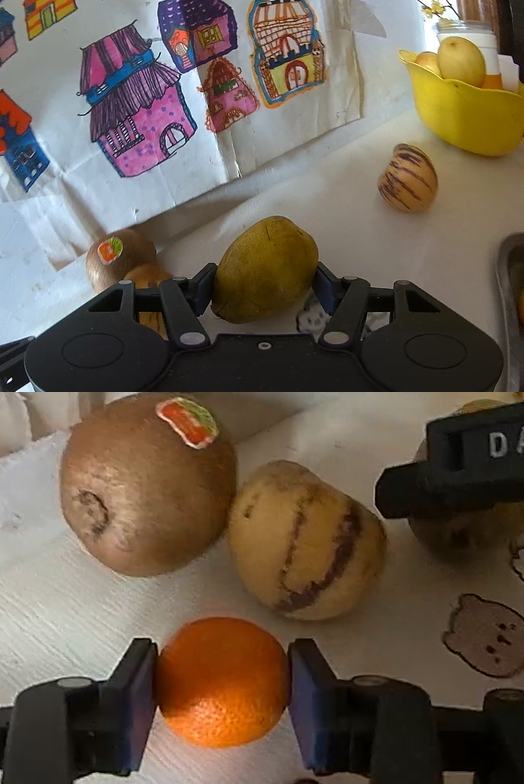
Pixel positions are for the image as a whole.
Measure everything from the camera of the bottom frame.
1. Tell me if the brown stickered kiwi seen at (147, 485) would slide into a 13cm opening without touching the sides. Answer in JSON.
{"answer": true}
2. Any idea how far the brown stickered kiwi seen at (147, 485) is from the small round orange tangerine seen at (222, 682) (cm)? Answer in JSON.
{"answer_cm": 6.6}
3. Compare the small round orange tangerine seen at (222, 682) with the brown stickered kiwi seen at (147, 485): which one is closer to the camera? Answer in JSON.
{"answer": "small round orange tangerine"}
